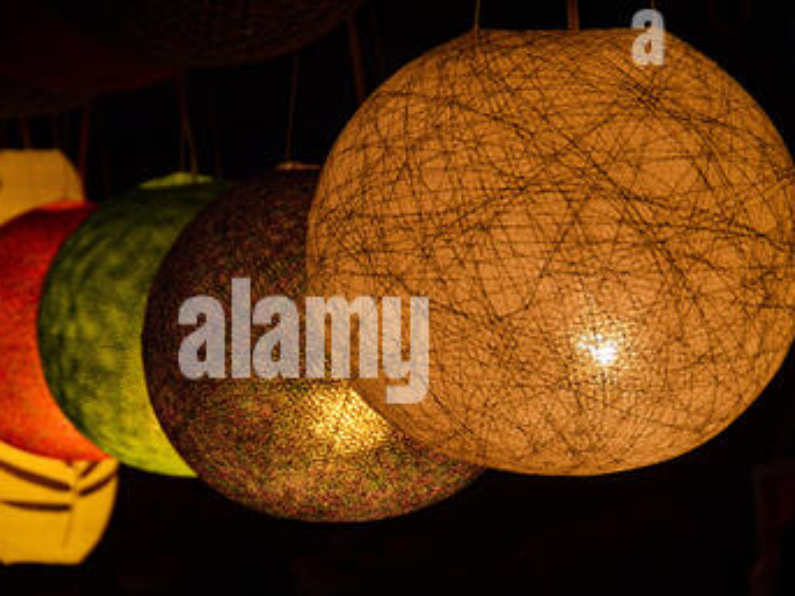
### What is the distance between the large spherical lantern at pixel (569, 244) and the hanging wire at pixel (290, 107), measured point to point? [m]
Around 0.483 m.

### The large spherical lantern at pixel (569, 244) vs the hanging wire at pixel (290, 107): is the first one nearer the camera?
Yep.

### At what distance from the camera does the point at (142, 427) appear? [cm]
About 159.9 cm from the camera.

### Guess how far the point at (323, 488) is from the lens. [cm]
That's 144.4 cm.

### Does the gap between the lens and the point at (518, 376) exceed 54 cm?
Yep.

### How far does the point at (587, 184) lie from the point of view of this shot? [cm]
That's 122.2 cm.

